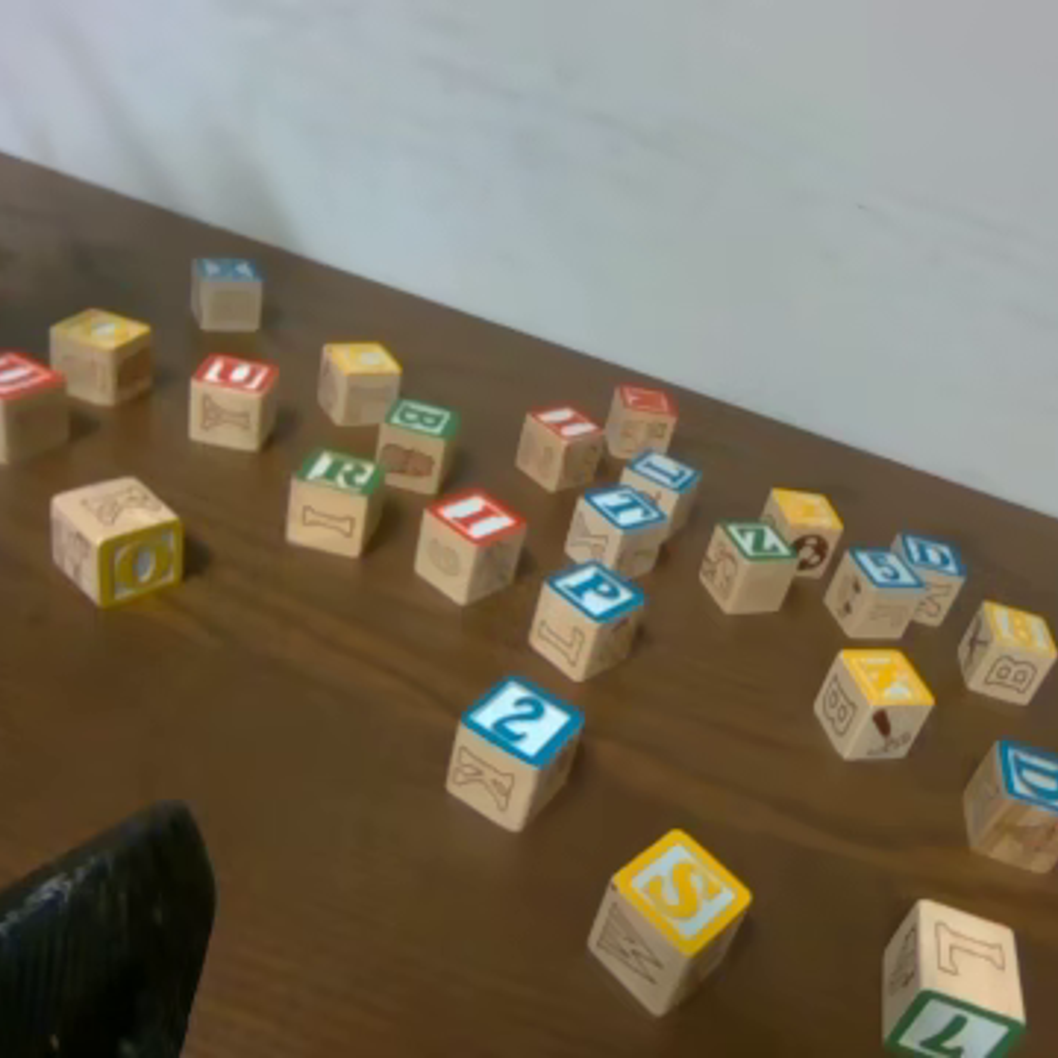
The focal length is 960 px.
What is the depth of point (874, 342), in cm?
58.4
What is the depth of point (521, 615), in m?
0.385
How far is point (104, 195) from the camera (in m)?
0.624
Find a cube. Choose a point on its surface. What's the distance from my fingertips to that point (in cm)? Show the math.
Where the fingertips would meet: at (667, 875), depth ≈ 9.5 cm
Cube: at (113, 524), depth ≈ 31.7 cm
Ahead = object depth - fingertip depth = 31.7 - 9.5 = 22.2 cm
Right of the fingertips ≈ -18.6 cm
Down from the fingertips ≈ -3.5 cm
Total distance = √(ahead² + right² + down²) = √(22.2² + (-18.6)² + (-3.5)²) = 29.2 cm
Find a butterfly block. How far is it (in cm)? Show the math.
Pixel: (1027, 812)
Edge pixels: (1005, 862), (1045, 752)
Apparent size = √((1045 - 1005)² + (862 - 752)²) = 117 px
True size ≈ 4.2 cm
Depth = focal length × true size / apparent size = 960 × 4.2 / 117 = 34.5 cm
